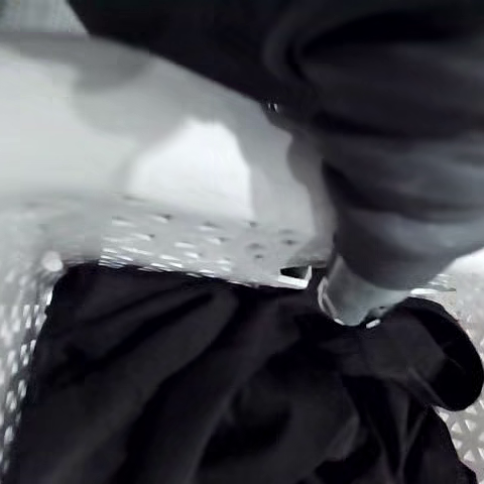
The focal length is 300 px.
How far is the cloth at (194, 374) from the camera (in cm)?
15.5
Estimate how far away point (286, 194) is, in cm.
7.1
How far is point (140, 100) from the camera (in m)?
0.060
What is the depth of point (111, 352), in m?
0.143
